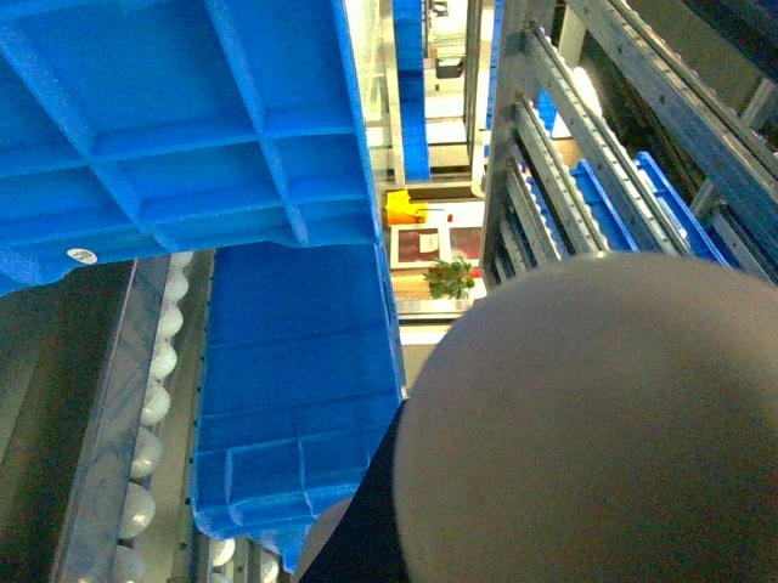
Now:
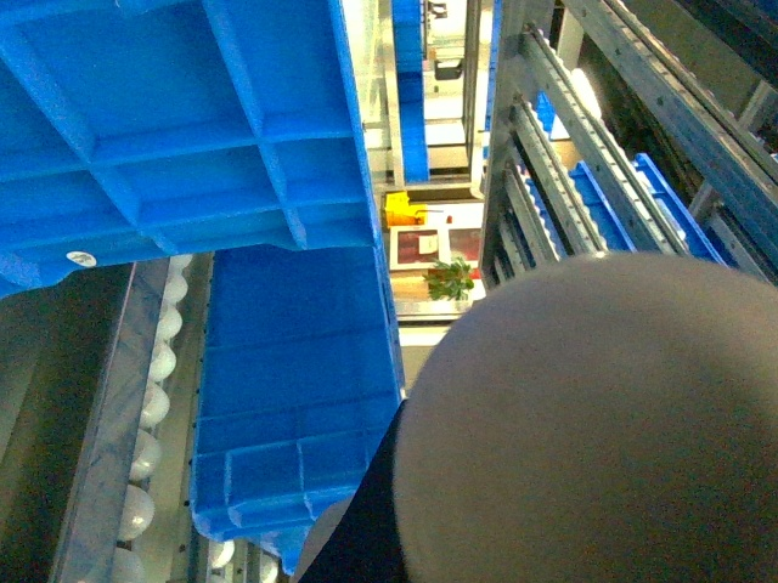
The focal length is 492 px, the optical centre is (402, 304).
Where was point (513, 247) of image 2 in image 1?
[514, 245]
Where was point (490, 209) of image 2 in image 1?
[491, 207]
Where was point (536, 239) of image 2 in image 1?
[537, 238]
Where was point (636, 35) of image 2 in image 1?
[638, 33]
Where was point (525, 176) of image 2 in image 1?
[526, 175]
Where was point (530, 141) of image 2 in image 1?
[531, 139]
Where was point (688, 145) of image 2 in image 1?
[690, 143]
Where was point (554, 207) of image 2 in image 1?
[556, 205]
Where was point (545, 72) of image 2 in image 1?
[546, 70]
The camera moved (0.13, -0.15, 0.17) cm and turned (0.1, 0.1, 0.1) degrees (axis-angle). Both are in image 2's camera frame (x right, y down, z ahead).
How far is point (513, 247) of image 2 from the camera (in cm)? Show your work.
Match in image 1: (514, 245)
Lens distortion: small
With the camera's turn undone = (514, 245) rotated by (-0.1, -0.1, -0.1) degrees = (513, 246)
Parallax in y = 246 − 247 = -1 px, too small to triangulate
Estimated depth ≈ 117.3 cm
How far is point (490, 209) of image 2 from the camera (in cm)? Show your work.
Match in image 1: (491, 207)
Lens distortion: small
With the camera's turn undone = (491, 207) rotated by (-0.1, -0.1, -0.1) degrees = (490, 208)
Parallax in y = 208 − 209 = -1 px, too small to triangulate
Estimated depth ≈ 112.4 cm
